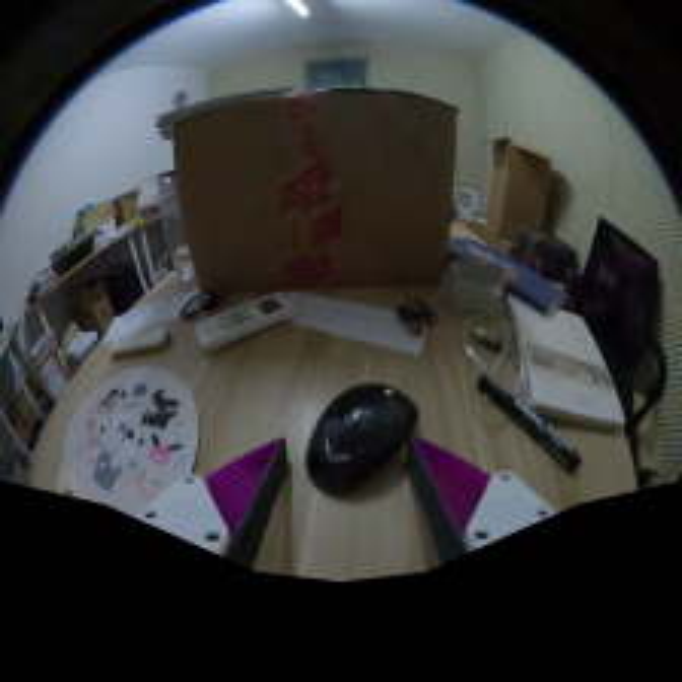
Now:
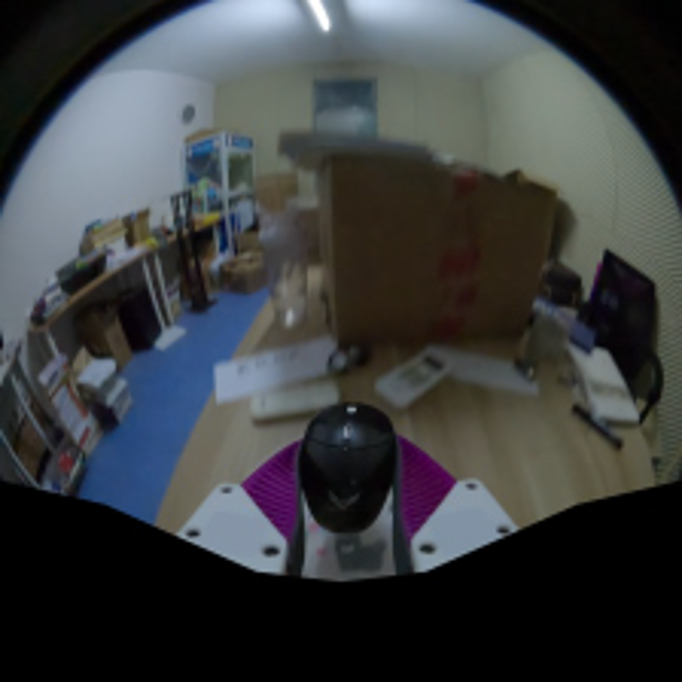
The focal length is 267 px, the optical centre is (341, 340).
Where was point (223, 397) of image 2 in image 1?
[108, 339]
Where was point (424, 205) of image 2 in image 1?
[253, 139]
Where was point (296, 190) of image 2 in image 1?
hidden
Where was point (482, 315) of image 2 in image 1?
[359, 252]
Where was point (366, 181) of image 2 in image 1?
[199, 135]
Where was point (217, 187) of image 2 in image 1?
hidden
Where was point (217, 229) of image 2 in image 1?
hidden
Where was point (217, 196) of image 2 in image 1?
hidden
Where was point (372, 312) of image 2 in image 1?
[222, 255]
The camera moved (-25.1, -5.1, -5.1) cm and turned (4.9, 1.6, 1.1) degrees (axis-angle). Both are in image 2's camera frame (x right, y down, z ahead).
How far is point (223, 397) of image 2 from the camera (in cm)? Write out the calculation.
Match in image 1: (108, 339)
Lens distortion: too large to triangulate
Estimated depth ~ 37.2 cm
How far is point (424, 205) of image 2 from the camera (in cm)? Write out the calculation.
Match in image 1: (253, 139)
Lens distortion: too large to triangulate
Estimated depth ~ 33.5 cm
